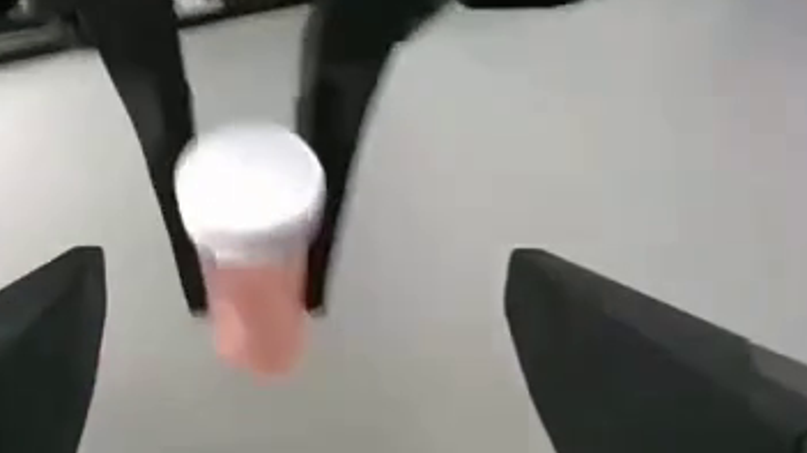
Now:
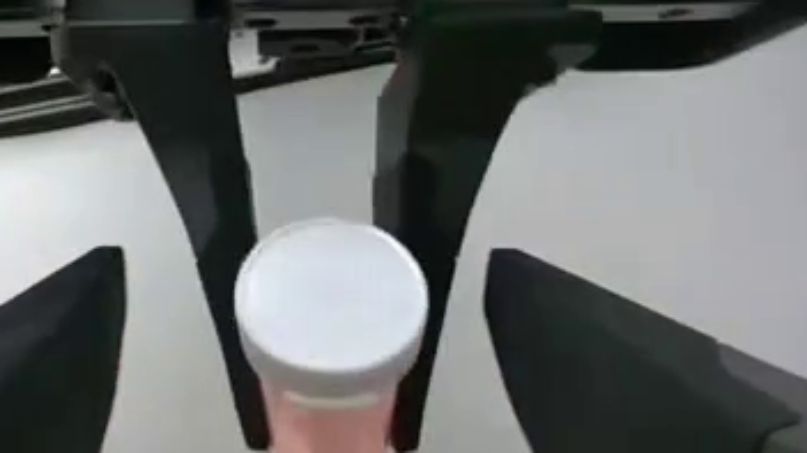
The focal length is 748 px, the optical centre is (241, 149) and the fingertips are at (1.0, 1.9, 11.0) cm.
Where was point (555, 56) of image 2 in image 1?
out of view
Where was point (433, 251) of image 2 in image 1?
[333, 154]
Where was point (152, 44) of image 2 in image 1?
out of view
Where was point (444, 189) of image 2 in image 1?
[346, 109]
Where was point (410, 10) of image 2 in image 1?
out of view
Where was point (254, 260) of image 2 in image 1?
[189, 153]
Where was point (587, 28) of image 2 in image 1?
out of view
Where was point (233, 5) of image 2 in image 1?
out of view
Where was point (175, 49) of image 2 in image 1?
out of view
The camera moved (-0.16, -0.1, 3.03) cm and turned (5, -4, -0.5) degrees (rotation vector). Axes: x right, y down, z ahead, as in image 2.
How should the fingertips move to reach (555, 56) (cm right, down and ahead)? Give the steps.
Same point in image 1: out of view, so can't triangulate
Estimated depth ≈ 11.9 cm
Right of the camera = (x - centre x) · depth / focal length = (555 - 241) · 11.9 / 748 = 5.0 cm
Down from the camera = (y - centre y) · depth / focal length = (56 - 149) · 11.9 / 748 = -1.5 cm
From the fingertips = (right, down, depth) - fingertips = (5.0, -1.5, 11.9) - (1.0, 1.9, 11.0) = (4.0, -3.4, 0.9) cm
Between the fingers? no
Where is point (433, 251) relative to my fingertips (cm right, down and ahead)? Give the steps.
Same point in image 1: (333, 154)
Lens distortion: small
Corrected for the turn = (333, 154) rotated by (-5, 4, 0.5) degrees = (387, 221)
Shift in x = 387 - 433 = -46 px
Pixels from centre = 387 - 241 = 146 px
Depth = (focal length · move right - pixels from centre · move ahead) / shift = (748 · (-0.16) - 146 · 3.03) / (-46) = (-119.68 - 442.38) / (-46) = -562.06 / (-46) = 12.2 cm
Right of the camera = (x - centre x) · depth / focal length = (433 - 241) · 12.2 / 748 = 3.1 cm
Down from the camera = (y - centre y) · depth / focal length = (251 - 149) · 12.2 / 748 = 1.7 cm
From the fingertips = (right, down, depth) - fingertips = (3.1, 1.7, 12.2) - (1.0, 1.9, 11.0) = (2.1, -0.2, 1.2) cm
Between the fingers? maybe
